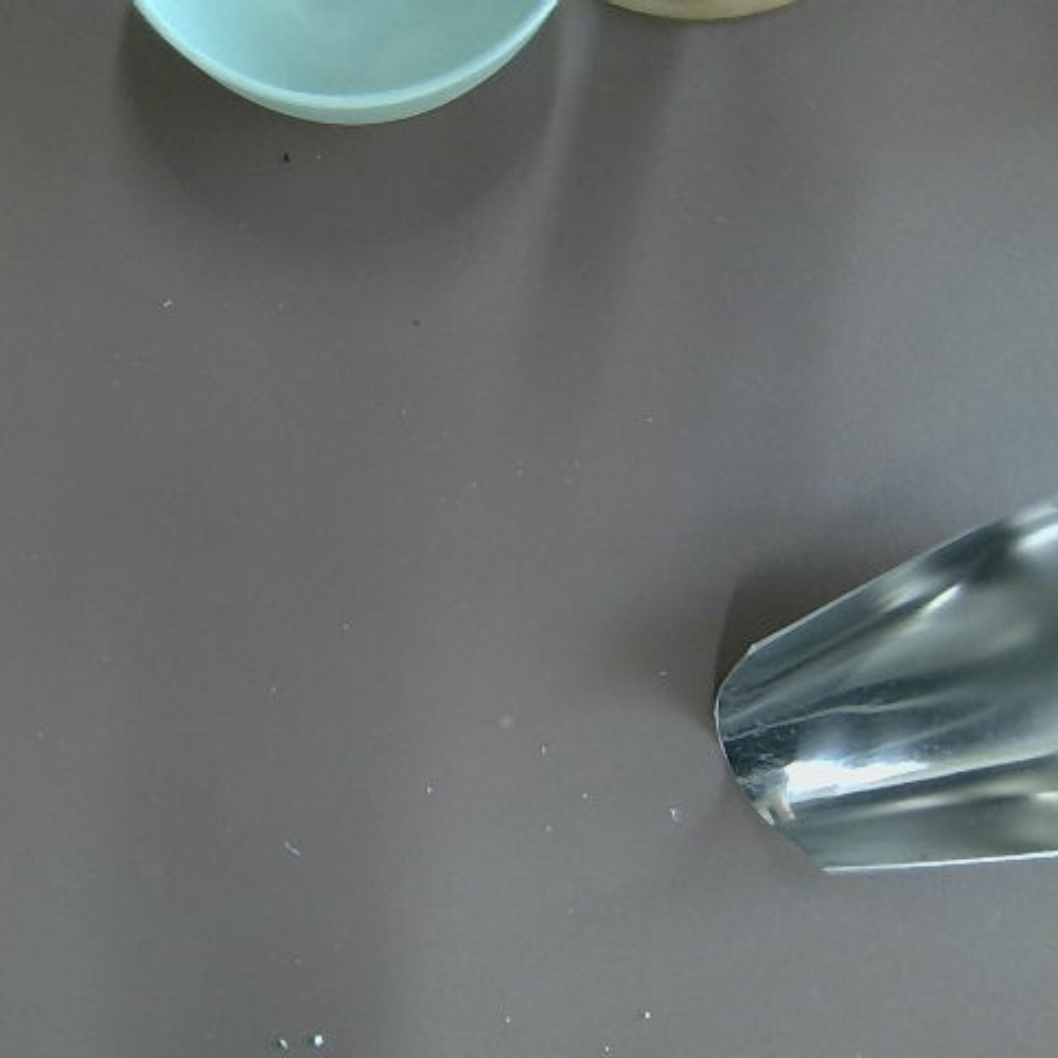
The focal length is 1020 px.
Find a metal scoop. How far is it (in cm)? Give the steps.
Location: (935, 686)
Opposite edges: (908, 560), (935, 867)
Size in pixels = √((935 − 908)² + (867 − 560)²) = 308 px
True size ≈ 8.9 cm
Depth = focal length × true size / size in pixels = 1020 × 8.9 / 308 = 29.5 cm
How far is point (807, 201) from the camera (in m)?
0.309
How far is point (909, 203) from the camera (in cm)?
30.7
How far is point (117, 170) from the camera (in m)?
0.320
